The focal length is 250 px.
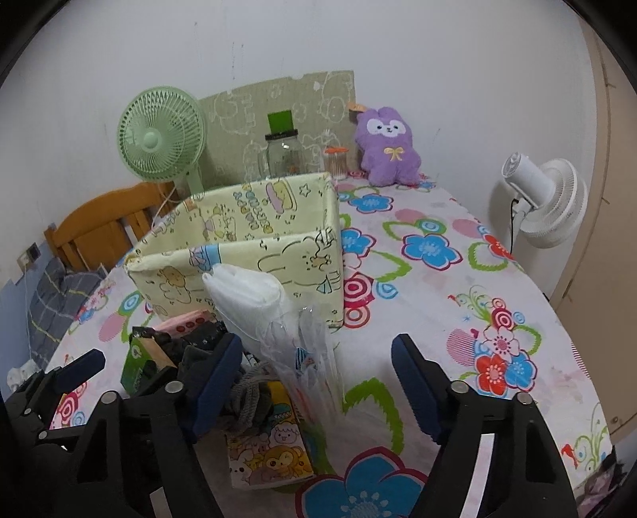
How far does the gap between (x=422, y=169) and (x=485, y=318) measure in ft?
1.81

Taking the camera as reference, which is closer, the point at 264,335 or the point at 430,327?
the point at 264,335

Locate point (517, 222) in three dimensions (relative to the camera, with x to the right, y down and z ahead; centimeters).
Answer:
(57.7, -14.4, 51.7)

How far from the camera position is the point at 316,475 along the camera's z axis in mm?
120

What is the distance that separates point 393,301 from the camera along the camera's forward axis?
0.23m

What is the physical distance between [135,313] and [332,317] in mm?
274

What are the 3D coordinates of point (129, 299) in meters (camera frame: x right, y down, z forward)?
(-0.289, 0.041, 0.298)

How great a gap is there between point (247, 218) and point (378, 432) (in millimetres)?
282

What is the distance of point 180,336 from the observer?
19.9 cm

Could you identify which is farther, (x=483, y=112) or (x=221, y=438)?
(x=483, y=112)

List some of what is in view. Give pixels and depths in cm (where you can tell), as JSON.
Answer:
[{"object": "floral-print tablecloth", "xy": [430, 279], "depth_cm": 25.1}, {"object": "clear plastic bag", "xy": [306, 350]}]

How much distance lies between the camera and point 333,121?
21.43 inches

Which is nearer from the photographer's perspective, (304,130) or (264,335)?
(264,335)

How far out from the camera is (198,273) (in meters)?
0.18

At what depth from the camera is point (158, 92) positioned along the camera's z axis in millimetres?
300

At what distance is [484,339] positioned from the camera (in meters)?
0.18

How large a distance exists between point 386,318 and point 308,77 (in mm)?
594

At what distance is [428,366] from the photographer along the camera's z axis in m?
0.08
